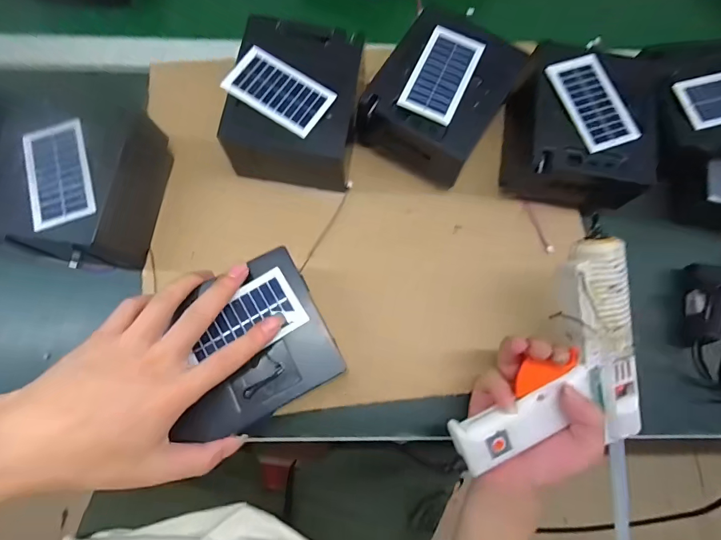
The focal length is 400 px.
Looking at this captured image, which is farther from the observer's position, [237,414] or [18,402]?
[237,414]

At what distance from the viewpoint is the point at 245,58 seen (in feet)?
1.204

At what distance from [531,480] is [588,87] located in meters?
0.355

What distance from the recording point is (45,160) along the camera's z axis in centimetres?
34.1

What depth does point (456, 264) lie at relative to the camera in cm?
44.5

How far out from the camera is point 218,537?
1.458 ft

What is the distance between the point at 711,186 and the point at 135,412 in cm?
53.1

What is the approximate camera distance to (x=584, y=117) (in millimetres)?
364

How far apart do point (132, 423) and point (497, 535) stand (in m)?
0.306

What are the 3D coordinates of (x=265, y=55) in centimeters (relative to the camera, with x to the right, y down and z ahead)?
(-8.8, -20.0, 36.8)

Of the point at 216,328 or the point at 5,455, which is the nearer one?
the point at 5,455

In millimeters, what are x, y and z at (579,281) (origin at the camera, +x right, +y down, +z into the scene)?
(170, 9, 307)

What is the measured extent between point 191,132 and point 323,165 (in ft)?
0.484

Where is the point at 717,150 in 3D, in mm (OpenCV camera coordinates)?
(352, -117, 390)

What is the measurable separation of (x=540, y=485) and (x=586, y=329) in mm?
134

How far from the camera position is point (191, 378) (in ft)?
0.897

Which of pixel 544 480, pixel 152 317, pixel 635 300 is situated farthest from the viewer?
pixel 635 300

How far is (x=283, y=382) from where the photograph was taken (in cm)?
30.5

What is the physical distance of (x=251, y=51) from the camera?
36.8cm

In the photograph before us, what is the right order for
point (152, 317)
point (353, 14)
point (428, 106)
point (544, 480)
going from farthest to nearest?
point (353, 14), point (428, 106), point (544, 480), point (152, 317)

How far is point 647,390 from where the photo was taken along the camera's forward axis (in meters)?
0.449

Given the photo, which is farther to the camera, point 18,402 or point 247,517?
point 247,517

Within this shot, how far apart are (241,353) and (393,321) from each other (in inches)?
8.73
